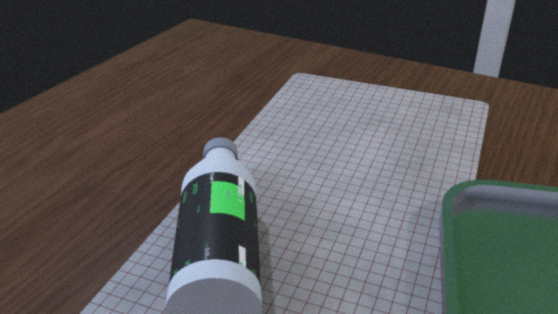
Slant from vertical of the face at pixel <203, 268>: 82 deg
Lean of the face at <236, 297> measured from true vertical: 0 deg
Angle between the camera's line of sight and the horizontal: 34 deg
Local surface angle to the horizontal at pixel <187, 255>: 31 deg
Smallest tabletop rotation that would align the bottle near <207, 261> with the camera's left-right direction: 86 deg
